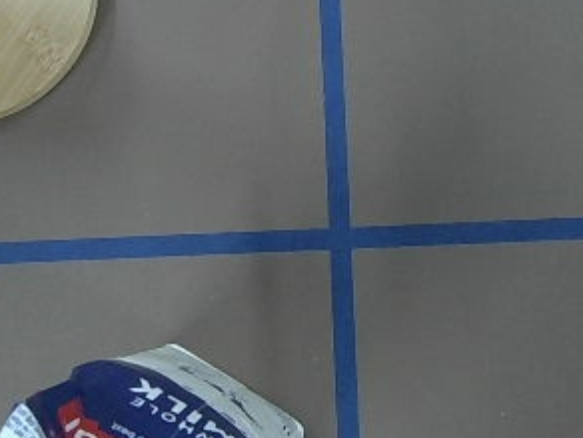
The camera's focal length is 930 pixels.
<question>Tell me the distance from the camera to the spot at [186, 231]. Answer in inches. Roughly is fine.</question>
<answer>17 inches</answer>
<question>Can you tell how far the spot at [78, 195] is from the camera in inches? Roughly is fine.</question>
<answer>17 inches</answer>
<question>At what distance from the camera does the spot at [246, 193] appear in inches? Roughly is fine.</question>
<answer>17 inches</answer>
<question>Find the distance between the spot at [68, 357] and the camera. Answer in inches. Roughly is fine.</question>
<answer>17 inches</answer>
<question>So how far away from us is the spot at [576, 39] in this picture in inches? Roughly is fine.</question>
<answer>17 inches</answer>
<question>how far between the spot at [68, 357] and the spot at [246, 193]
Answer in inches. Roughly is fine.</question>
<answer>4 inches</answer>
